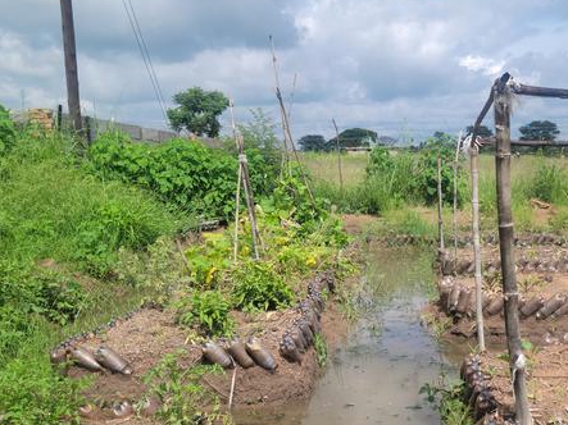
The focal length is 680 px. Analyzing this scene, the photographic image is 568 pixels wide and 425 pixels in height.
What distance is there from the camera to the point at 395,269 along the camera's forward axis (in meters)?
10.2

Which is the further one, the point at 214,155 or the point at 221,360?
the point at 214,155

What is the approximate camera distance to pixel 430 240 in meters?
12.3

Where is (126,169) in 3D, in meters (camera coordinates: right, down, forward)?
(-2.53, -0.69, 11.27)

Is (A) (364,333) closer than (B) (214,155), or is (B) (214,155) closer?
(A) (364,333)

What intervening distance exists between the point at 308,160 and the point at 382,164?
241cm

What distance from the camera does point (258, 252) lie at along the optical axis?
7111mm

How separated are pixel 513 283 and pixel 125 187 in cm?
821

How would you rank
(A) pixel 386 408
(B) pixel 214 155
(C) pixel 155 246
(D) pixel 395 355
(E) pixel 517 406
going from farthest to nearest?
(B) pixel 214 155 > (C) pixel 155 246 > (D) pixel 395 355 > (A) pixel 386 408 > (E) pixel 517 406

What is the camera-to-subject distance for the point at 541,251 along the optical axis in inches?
361

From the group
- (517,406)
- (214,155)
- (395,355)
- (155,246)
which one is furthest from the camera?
(214,155)

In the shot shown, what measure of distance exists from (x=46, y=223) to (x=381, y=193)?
8.54 metres

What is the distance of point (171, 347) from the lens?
528 cm

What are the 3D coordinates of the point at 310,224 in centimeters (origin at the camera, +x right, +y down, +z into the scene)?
(37, 17, 927)

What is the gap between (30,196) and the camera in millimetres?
9193

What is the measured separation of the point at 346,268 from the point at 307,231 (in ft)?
2.99

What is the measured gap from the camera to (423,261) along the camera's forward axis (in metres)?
10.5

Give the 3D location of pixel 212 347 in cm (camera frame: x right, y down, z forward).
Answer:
(-53, 100, 508)

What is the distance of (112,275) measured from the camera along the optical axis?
8.16 meters

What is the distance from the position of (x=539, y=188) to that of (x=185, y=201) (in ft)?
27.6

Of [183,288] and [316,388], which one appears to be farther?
[183,288]

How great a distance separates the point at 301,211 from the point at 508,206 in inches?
233

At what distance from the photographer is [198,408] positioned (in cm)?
423
